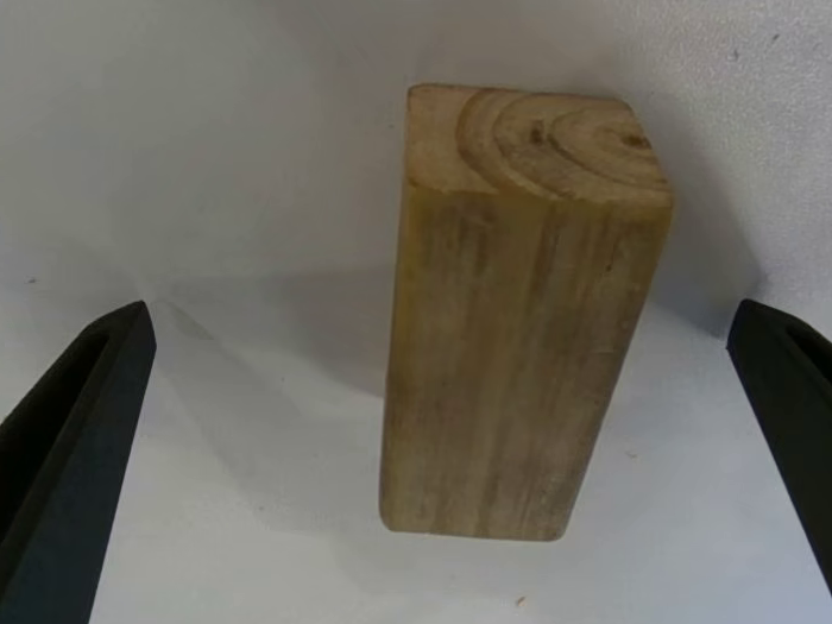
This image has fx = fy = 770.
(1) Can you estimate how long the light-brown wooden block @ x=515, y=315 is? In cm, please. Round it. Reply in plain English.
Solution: 6 cm, roughly.
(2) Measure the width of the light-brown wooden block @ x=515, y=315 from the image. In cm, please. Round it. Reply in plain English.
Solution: Probably around 3 cm.
